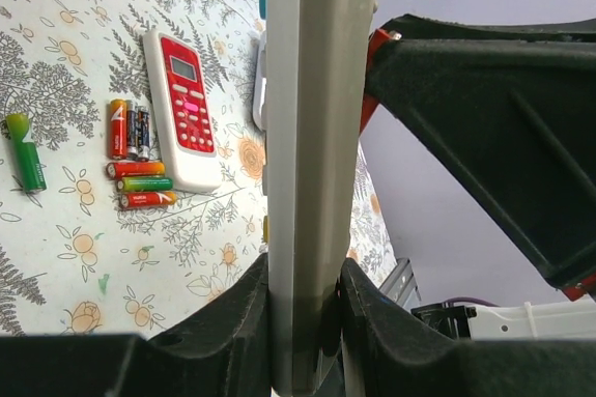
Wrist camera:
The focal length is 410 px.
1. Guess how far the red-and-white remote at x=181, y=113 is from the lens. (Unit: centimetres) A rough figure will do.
32
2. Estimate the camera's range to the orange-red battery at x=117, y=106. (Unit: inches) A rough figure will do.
11
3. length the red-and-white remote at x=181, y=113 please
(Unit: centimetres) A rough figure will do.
13
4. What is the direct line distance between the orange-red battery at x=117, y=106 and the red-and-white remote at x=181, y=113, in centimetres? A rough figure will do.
5
